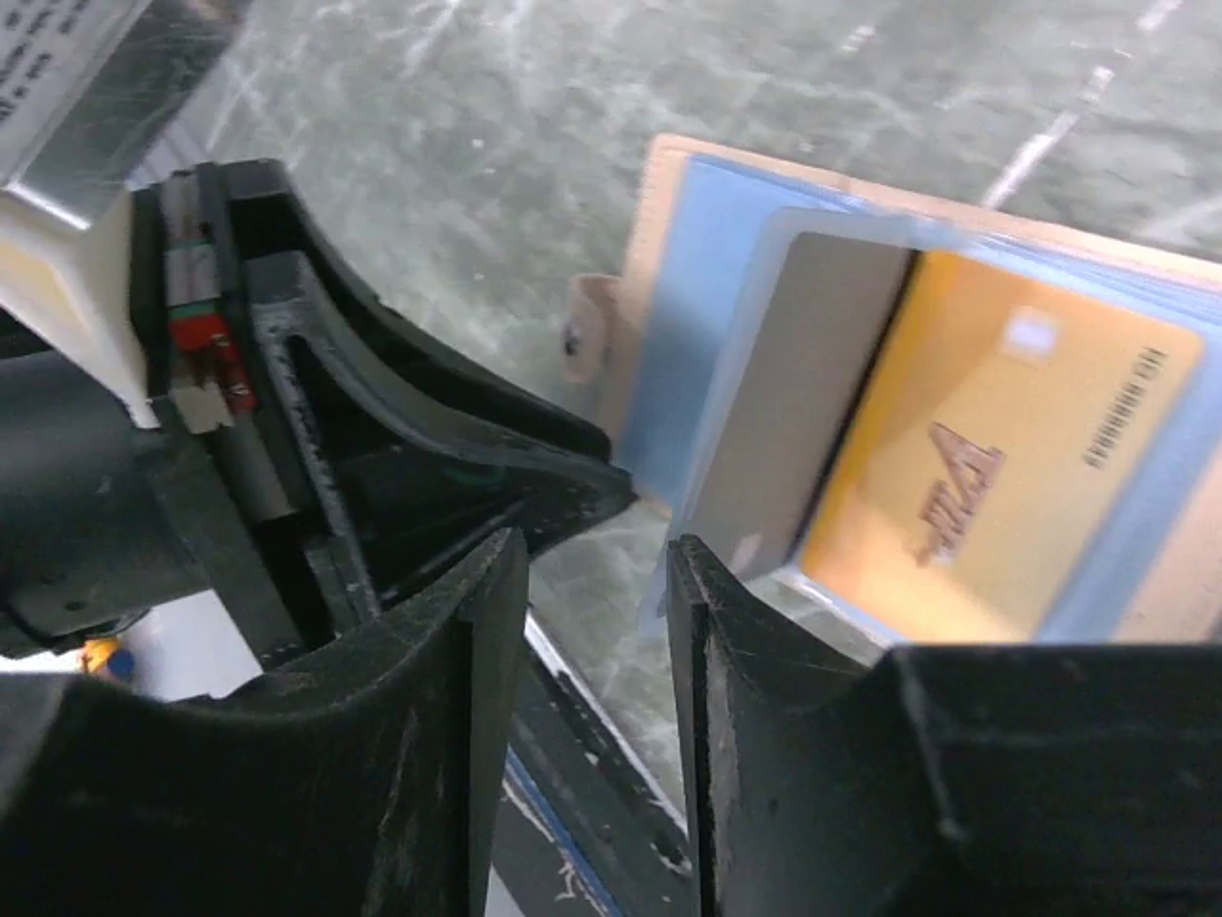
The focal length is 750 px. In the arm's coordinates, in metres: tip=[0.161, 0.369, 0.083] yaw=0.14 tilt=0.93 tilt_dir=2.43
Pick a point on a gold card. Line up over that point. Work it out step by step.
Gold card: at (993, 461)
Going straight down, the gripper lands at: (779, 474)
Gap right in the picture ≈ 0.053 m
Gap up in the picture ≈ 0.013 m
Picture right, in the arm's axes = (cos(yaw), sin(yaw)) = (cos(0.14), sin(0.14)) = (0.990, 0.140)
Picture up, in the arm's axes = (-sin(yaw), cos(yaw)) = (-0.140, 0.990)
Move = gap right · picture right + gap up · picture up = 0.053 · (0.990, 0.140) + 0.013 · (-0.140, 0.990) = (0.051, 0.020) m
Target = tip + move = (0.161, 0.369) + (0.051, 0.020) = (0.212, 0.389) m
Distance to move = √(0.051² + 0.020²) = 0.055 m
Lined up already (within 0.02 m)? 0.055 ≥ 0.02, so no
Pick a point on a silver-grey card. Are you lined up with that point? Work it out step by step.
Silver-grey card: at (810, 383)
Going straight down, the gripper lands at: (779, 474)
Gap right in the picture ≈ 0.027 m
Gap up in the picture ≈ 0.031 m
Picture right, in the arm's axes = (cos(yaw), sin(yaw)) = (cos(0.14), sin(0.14)) = (0.990, 0.140)
Picture up, in the arm's axes = (-sin(yaw), cos(yaw)) = (-0.140, 0.990)
Move = gap right · picture right + gap up · picture up = 0.027 · (0.990, 0.140) + 0.031 · (-0.140, 0.990) = (0.022, 0.034) m
Target = tip + move = (0.161, 0.369) + (0.022, 0.034) = (0.183, 0.403) m
Distance to move = √(0.022² + 0.034²) = 0.040 m
Lined up (within 0.02 m)? 0.040 ≥ 0.02, so no
